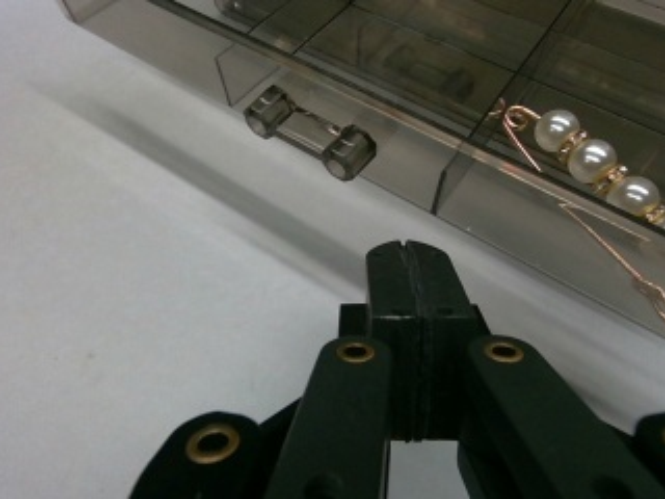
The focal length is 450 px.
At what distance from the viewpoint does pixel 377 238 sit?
0.15 metres

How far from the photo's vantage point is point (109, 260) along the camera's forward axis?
0.490ft

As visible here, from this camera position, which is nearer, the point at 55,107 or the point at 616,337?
the point at 616,337

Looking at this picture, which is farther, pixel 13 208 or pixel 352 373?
pixel 13 208

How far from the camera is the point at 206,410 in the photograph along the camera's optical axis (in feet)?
0.41

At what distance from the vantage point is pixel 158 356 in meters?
0.13

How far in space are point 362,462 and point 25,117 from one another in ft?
0.65

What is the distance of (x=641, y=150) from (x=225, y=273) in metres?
0.14

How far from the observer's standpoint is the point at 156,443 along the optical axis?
0.12 meters

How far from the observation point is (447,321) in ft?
0.24

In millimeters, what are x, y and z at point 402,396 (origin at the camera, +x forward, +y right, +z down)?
(76, 12, 25)

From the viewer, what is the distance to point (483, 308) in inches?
5.46

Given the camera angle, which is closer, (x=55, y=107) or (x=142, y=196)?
(x=142, y=196)

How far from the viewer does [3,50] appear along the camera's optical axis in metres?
0.21

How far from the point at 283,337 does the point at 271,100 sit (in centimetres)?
6.6

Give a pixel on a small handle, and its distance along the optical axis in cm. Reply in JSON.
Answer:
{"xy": [310, 134], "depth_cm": 11.4}

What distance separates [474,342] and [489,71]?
126mm

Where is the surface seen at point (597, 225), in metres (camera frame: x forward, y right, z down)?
(0.086, 0.053, -0.005)
